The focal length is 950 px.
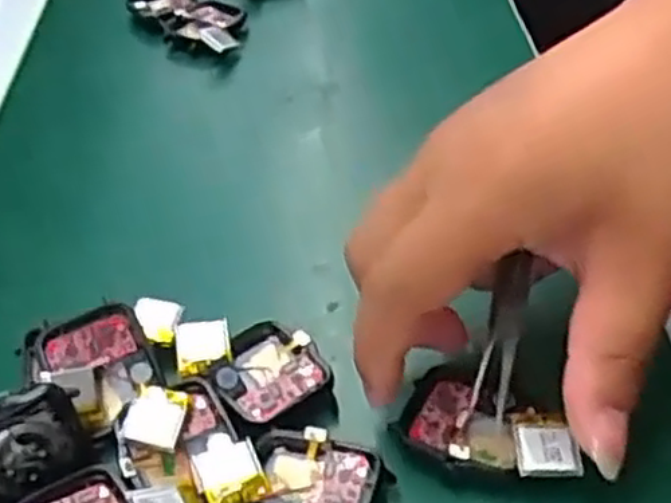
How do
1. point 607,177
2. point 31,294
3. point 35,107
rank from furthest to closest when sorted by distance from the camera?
point 35,107
point 31,294
point 607,177

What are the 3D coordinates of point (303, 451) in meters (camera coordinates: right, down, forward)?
(-0.011, 0.066, 0.314)

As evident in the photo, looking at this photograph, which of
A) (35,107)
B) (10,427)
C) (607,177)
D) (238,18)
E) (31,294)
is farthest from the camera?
(238,18)

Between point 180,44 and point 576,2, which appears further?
point 576,2

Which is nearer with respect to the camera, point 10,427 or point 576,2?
point 10,427

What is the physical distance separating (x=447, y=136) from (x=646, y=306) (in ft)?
0.254

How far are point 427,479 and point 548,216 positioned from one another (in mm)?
92

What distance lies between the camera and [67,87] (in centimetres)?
52.9

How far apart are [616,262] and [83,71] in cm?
37.3

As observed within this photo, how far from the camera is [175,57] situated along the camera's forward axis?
0.552 metres

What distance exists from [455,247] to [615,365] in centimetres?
5.6

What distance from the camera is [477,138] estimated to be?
289 millimetres

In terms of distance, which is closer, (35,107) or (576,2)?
(35,107)

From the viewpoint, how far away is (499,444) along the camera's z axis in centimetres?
30.9

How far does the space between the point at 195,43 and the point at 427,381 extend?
29.9 cm

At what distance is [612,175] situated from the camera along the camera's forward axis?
0.271m

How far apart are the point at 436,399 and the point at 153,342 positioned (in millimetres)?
108

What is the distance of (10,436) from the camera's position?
298mm

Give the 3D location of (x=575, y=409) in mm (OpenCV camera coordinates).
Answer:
(68, 45, 273)

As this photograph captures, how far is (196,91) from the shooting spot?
0.524 m

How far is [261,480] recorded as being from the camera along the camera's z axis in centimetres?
29.4

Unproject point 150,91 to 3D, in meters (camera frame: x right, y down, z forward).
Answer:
(-0.103, -0.090, 0.525)

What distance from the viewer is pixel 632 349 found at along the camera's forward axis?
27.4 cm
